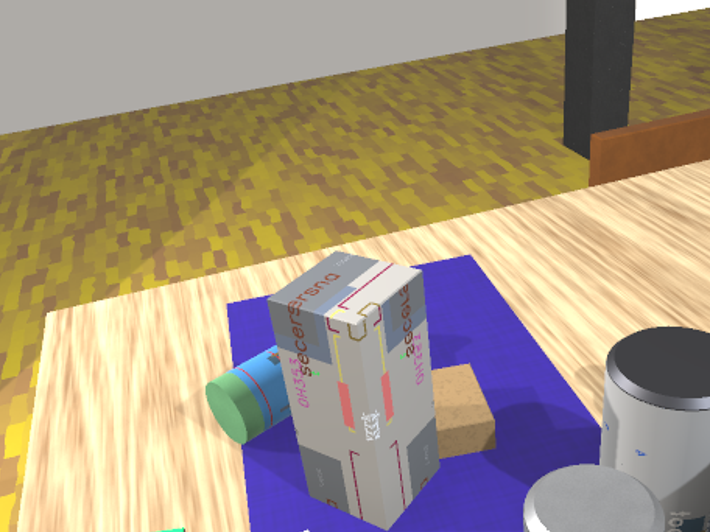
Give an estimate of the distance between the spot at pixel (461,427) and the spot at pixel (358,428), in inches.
3.9 inches
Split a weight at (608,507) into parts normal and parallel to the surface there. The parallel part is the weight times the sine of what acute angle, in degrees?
0°
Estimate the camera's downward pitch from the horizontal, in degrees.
27°
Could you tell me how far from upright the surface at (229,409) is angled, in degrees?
2°
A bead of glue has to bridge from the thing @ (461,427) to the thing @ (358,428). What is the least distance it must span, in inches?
0.2 inches
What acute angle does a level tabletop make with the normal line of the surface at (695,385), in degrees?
90°
